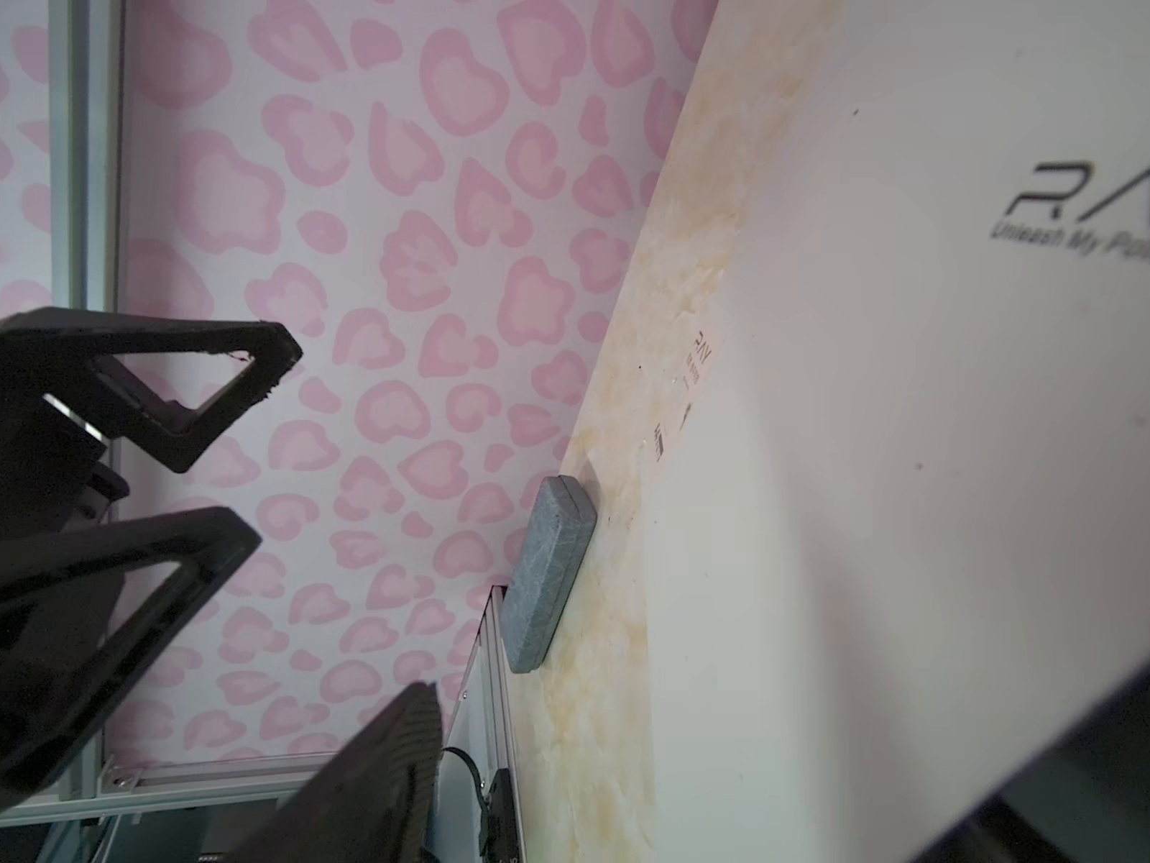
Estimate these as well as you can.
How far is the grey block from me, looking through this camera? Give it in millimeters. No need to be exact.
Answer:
383 mm
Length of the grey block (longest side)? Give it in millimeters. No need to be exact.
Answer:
165 mm
